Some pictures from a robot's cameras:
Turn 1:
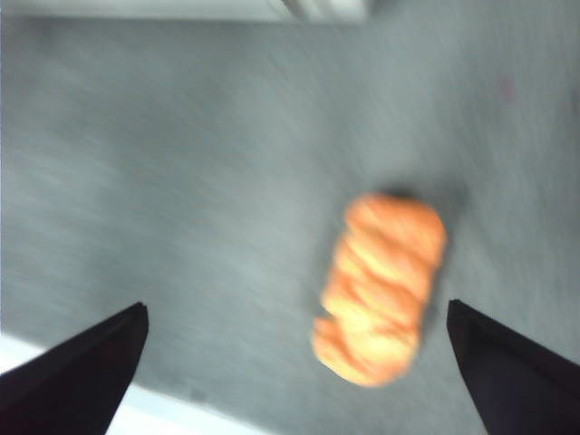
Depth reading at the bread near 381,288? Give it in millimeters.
About 229 mm.
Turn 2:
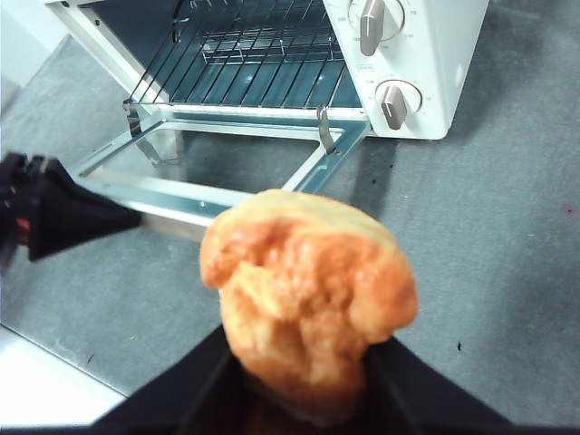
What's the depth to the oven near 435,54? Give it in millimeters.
About 276 mm.
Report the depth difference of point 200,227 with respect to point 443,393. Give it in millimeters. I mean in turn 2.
About 217 mm.
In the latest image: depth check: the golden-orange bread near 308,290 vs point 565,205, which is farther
Point 565,205.
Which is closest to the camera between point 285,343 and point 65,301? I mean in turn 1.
Point 285,343.
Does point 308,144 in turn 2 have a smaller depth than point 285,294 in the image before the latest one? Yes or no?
No.
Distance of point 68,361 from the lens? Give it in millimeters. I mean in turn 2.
About 424 mm.
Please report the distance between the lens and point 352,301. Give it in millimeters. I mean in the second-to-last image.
About 234 mm.
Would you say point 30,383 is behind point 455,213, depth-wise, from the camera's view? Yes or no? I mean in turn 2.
Yes.
